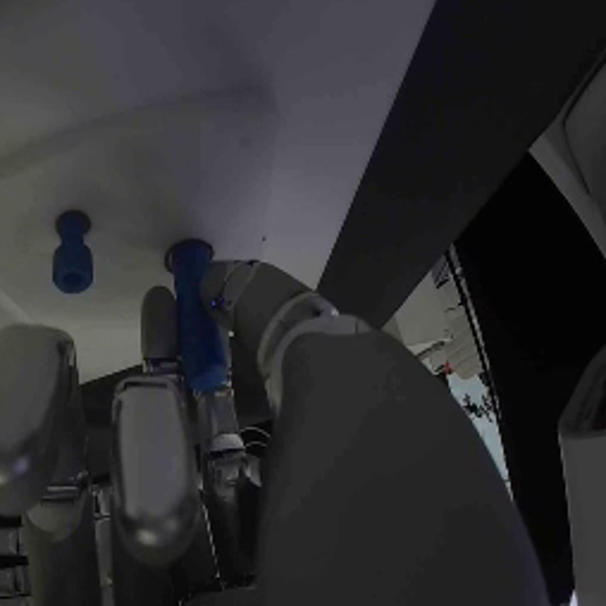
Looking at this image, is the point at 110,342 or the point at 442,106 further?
the point at 110,342

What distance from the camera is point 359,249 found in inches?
8.27

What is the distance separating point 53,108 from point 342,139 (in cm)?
10.2

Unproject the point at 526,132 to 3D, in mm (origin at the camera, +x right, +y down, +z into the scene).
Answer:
(130, -86, 161)

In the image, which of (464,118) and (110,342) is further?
(110,342)

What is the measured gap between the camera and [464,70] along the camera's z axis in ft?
0.382

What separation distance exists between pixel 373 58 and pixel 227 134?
54 mm

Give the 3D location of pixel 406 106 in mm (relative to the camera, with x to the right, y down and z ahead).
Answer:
(43, -67, 125)

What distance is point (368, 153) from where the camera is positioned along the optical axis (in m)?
0.141

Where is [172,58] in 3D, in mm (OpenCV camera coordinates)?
(-33, -55, 77)

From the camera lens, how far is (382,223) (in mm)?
194

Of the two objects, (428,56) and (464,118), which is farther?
(464,118)

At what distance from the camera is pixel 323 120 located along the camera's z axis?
0.118 metres

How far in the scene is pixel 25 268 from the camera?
0.096 metres

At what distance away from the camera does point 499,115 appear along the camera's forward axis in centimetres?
14.5

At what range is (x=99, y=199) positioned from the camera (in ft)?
0.309

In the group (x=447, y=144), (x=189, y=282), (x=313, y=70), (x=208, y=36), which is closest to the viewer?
(x=208, y=36)

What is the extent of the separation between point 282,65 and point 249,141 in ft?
0.077

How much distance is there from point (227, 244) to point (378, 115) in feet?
0.256

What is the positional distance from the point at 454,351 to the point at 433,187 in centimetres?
258.3

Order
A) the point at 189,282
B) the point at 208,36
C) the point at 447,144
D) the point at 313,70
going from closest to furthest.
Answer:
the point at 208,36
the point at 313,70
the point at 189,282
the point at 447,144

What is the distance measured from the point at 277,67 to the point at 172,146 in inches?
1.48

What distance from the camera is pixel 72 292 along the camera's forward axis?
3.51 inches
